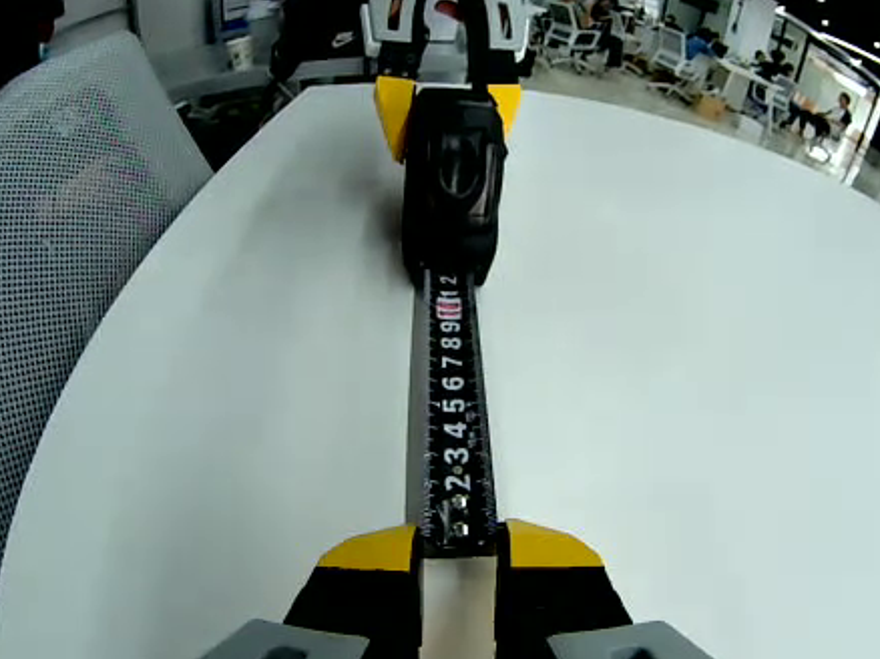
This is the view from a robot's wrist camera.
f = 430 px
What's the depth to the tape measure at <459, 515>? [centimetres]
Roughly 12.0 cm
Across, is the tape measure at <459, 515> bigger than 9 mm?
Yep
